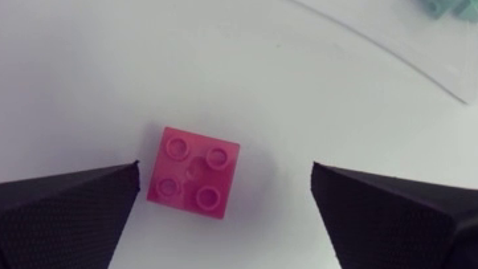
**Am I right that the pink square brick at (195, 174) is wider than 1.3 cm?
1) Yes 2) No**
1) Yes

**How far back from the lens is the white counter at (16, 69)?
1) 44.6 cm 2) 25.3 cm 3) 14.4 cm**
3) 14.4 cm

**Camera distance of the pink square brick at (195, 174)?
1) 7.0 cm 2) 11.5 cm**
2) 11.5 cm

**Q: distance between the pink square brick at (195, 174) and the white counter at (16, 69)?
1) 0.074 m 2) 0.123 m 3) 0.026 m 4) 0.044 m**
2) 0.123 m

